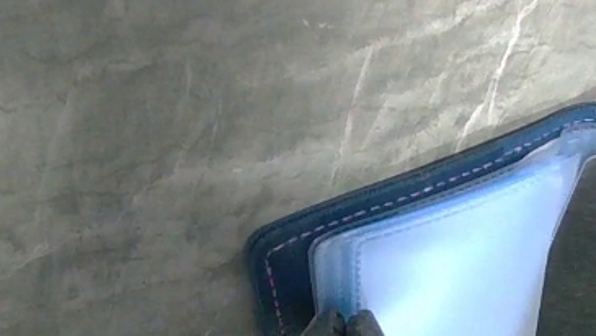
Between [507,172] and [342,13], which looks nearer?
[342,13]

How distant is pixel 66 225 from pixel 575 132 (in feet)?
0.35

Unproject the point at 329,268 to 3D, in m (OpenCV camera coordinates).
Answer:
(0.006, 0.020, 0.138)

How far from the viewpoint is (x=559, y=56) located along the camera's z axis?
0.481 feet

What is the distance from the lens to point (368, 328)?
0.12 meters

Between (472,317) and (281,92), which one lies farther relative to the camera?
(472,317)

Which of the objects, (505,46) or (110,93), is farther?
(505,46)

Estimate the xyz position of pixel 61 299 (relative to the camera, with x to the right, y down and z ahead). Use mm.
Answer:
(-39, 22, 121)

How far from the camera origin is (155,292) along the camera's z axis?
0.424ft

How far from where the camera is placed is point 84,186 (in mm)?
114

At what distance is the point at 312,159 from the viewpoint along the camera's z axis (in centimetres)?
13.1

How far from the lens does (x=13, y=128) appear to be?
105mm

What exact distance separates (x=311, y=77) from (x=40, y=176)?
0.05 m

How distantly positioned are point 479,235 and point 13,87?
9.6 centimetres

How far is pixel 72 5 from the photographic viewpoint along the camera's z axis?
0.330 feet

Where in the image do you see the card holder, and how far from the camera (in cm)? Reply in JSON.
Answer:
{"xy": [418, 271], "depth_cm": 14.9}

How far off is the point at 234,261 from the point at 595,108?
0.09 m

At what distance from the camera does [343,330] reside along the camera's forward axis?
0.423ft
